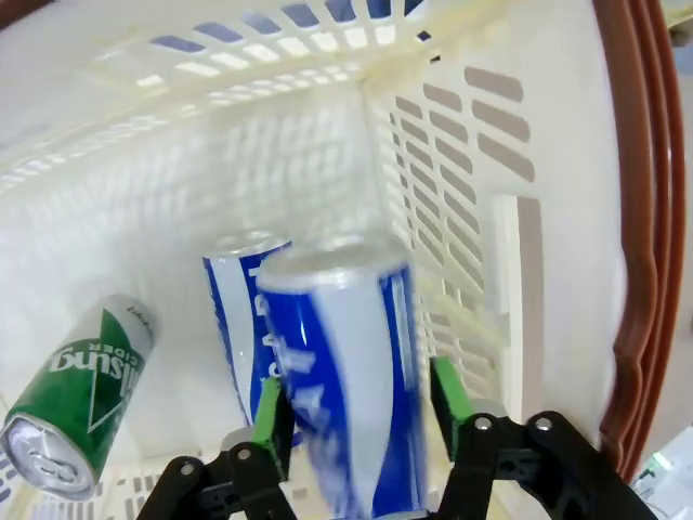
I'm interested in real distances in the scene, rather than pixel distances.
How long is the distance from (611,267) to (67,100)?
16.0 centimetres

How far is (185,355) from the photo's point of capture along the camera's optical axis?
25.7cm

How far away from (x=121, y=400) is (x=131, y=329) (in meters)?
0.053

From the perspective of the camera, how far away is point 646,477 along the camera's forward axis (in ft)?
2.178

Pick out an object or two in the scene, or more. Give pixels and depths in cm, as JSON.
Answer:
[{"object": "Shopping basket", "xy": [639, 216], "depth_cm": 6.5}]

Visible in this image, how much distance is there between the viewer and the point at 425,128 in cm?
17.0

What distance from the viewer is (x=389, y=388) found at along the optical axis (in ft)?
0.350

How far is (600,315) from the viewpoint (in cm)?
8.8

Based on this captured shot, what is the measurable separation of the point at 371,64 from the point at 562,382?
176mm

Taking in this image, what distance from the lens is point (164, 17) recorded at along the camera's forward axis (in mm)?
64

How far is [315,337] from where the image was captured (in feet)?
0.329

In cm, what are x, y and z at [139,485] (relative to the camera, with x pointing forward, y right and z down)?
(24.6, -16.8, 16.1)

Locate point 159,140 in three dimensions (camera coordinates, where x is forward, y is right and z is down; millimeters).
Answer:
(210, -119, -86)

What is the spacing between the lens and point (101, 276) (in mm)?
227

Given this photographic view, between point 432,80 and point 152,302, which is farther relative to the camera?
point 152,302

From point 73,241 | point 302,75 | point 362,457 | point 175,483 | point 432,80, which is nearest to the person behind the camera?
point 175,483

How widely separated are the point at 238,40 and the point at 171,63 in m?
0.022

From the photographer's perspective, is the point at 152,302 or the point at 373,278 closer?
the point at 373,278
